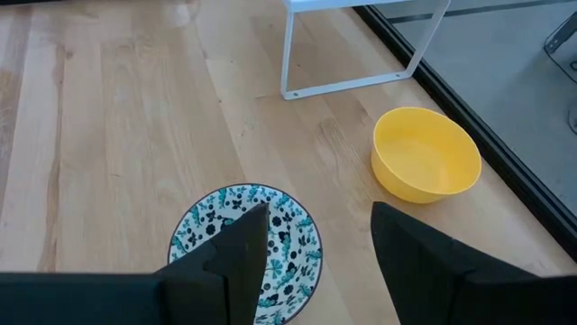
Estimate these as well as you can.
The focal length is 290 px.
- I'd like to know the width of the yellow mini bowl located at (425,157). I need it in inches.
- approx. 4.7 inches
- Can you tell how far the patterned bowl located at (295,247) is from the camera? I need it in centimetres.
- approx. 26.5 centimetres
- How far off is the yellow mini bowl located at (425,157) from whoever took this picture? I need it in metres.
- approx. 0.365 metres
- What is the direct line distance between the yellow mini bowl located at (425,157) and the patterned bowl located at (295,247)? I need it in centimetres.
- approx. 21.1 centimetres
